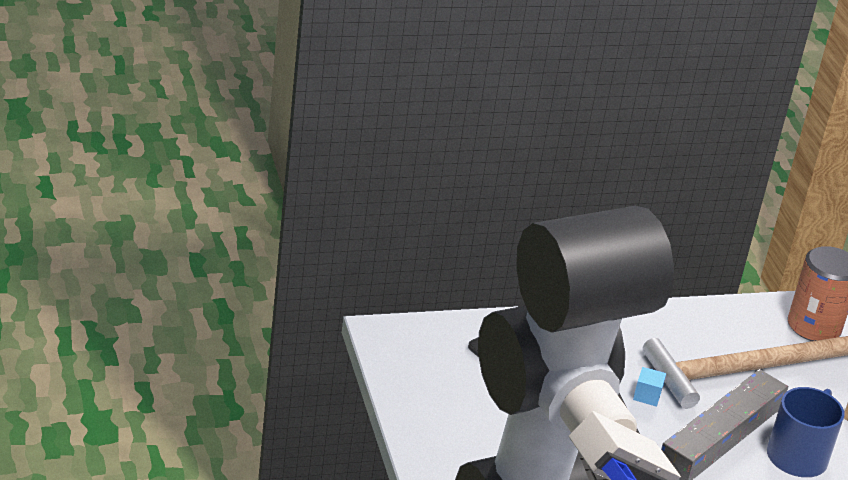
[request] Where along the depth axis is the cube at (x=649, y=386), counting from the camera in feet? Roughly is fine. Leave out the unit.
[reply] 7
[request] What's the camera depth reading for the hammer at (x=734, y=363) in feet? Roughly is fine. Leave out the unit.
[reply] 8
[request] Compute the depth of the mug at (x=805, y=431) in camera coordinates. (in feet) Roughly is fine. Leave out the unit.
[reply] 7
